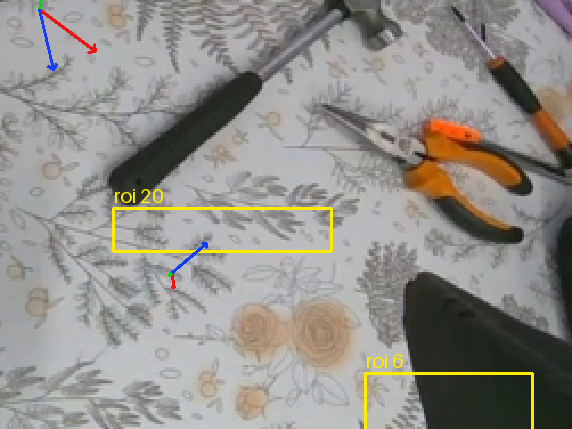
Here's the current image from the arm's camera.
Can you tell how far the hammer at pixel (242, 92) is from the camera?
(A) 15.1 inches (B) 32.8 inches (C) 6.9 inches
A
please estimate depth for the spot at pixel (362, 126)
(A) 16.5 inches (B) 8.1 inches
A
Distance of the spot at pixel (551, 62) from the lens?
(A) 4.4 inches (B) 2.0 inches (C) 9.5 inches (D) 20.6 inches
D
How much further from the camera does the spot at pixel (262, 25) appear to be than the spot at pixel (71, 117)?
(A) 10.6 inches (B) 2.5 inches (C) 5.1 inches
B
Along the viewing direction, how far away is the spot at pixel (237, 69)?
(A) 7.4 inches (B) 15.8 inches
B
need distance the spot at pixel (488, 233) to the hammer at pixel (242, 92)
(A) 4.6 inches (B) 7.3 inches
B
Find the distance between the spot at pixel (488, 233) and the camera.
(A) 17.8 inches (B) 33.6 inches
A
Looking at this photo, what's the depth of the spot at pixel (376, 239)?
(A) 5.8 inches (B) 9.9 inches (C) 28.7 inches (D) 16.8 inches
D
